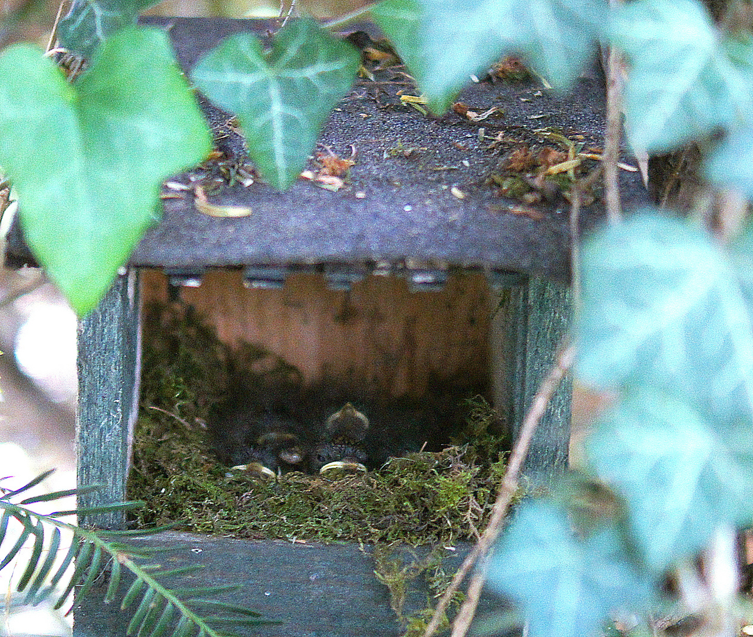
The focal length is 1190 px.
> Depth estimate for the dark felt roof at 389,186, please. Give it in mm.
~340 millimetres
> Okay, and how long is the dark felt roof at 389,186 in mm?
~175 millimetres
